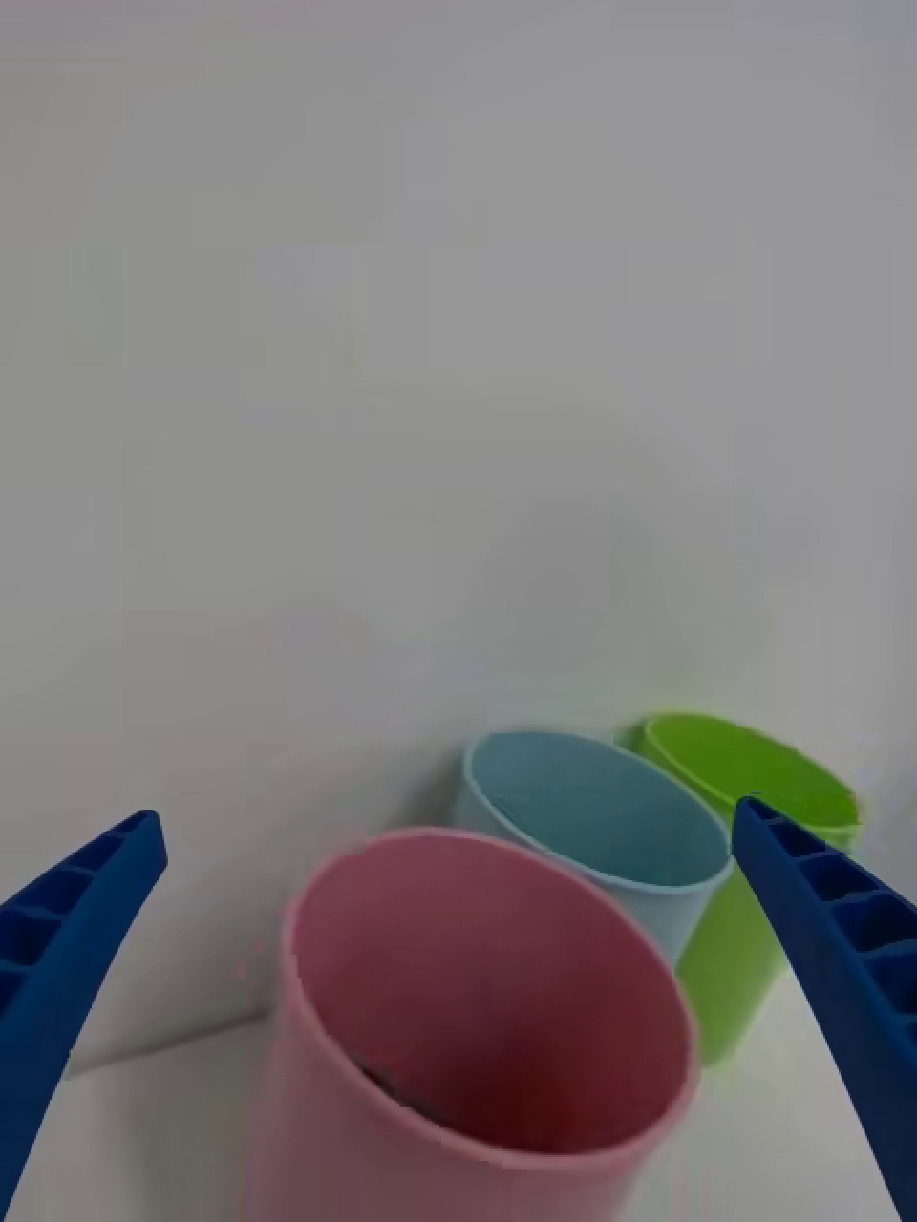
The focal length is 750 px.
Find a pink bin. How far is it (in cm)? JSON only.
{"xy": [480, 1041], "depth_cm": 39.8}
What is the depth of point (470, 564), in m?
0.45
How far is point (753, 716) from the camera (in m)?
0.69
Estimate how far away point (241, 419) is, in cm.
34.5
